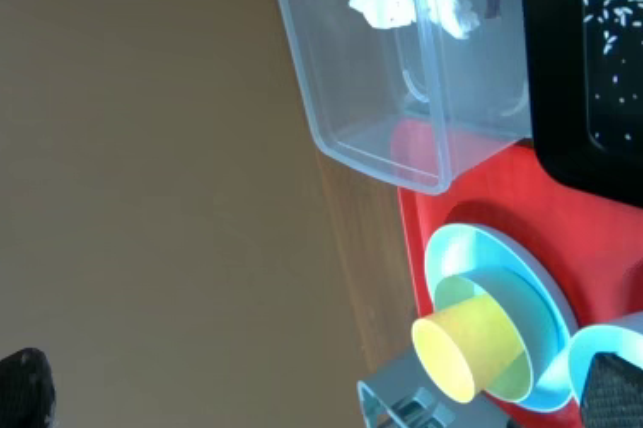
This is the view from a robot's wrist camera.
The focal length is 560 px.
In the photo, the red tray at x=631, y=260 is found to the right of the gripper.
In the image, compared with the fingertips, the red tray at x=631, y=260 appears higher.
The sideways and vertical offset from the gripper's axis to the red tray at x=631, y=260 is 20.9 cm to the right and 13.4 cm down.
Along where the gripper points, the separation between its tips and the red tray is 24.1 cm.
